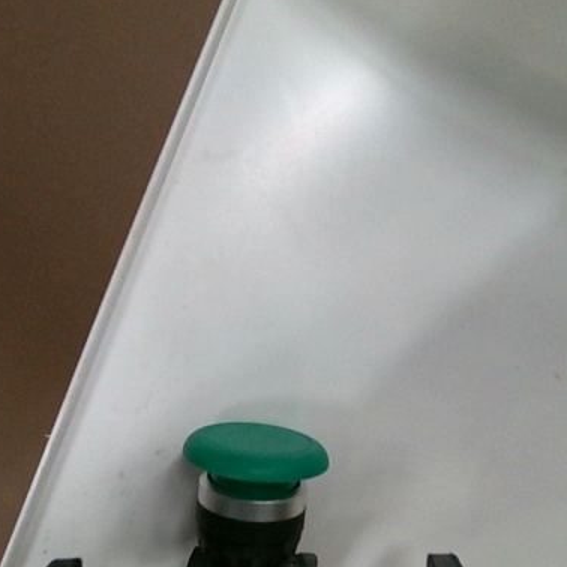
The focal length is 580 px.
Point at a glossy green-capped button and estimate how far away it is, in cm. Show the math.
Position in the image: (252, 459)
Opposite edges: (189, 461), (327, 461)
Size in the image = 327 - 189 = 138 px
True size ≈ 3.6 cm
Depth = focal length × true size / size in the image = 580 × 3.6 / 138 = 15.1 cm
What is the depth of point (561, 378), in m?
0.181
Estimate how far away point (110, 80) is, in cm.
24.1
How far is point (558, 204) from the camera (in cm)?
17.7
